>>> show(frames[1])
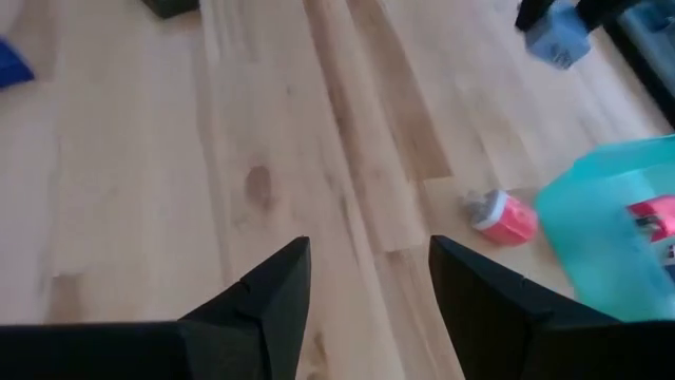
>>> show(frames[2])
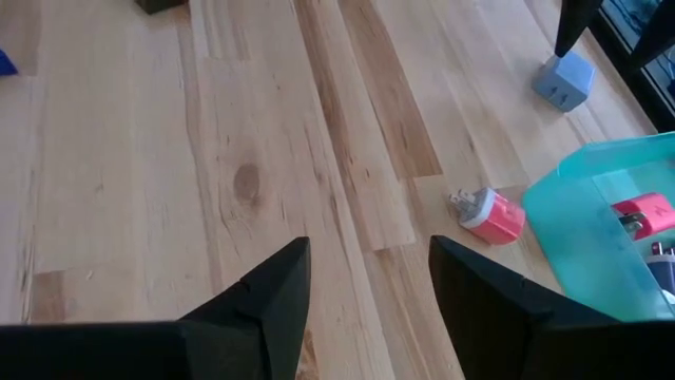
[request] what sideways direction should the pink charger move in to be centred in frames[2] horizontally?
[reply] Left.
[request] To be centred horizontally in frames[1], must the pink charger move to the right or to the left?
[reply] Left.
